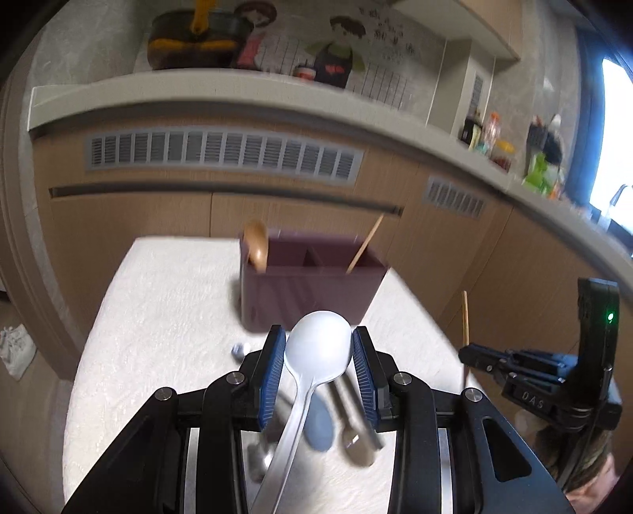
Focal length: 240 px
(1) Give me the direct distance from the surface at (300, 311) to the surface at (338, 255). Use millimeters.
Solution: 109 millimeters.
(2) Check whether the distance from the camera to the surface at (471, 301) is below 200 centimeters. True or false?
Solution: True.
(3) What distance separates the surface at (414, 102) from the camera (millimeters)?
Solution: 917 millimeters.
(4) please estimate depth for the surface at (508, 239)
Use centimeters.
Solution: 62.8 centimeters.
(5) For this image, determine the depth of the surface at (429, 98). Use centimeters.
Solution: 91.0 centimeters.
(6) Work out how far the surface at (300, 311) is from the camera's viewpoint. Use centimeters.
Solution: 30.1 centimeters.
